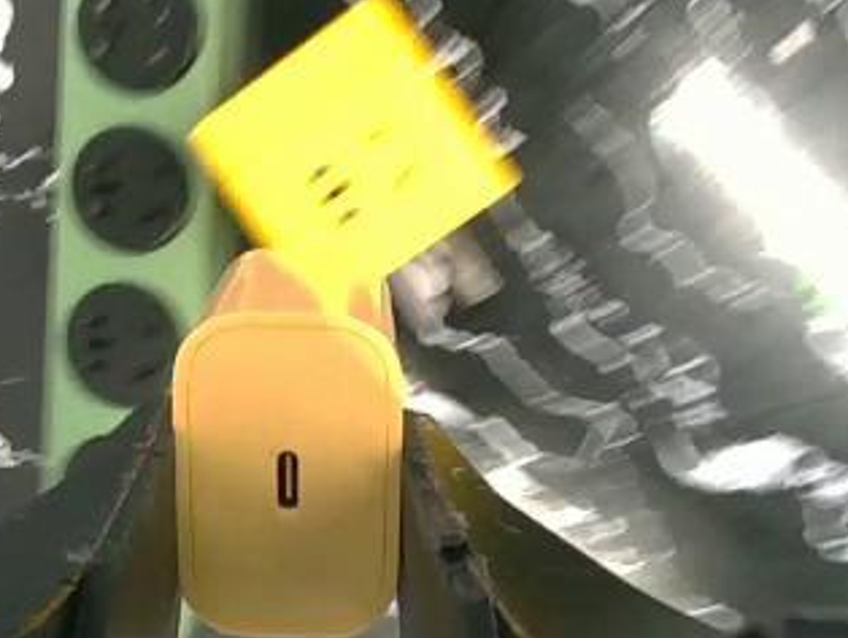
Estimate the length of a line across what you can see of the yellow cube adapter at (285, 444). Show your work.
Physical span ≈ 2.7 cm
Edges: (177, 441), (401, 448)
Span in pixels = √((401 - 177)² + (448 - 441)²) = 224 px
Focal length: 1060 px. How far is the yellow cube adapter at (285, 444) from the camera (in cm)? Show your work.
Depth = focal length × physical span / span in pixels = 1060 × 2.7 / 224 = 12.8 cm
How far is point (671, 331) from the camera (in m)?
0.308
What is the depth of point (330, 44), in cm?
25.7
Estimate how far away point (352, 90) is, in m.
0.256
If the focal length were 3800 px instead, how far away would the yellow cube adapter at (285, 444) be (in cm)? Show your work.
Depth = focal length × physical span / span in pixels = 3800 × 2.7 / 224 = 45.8 cm
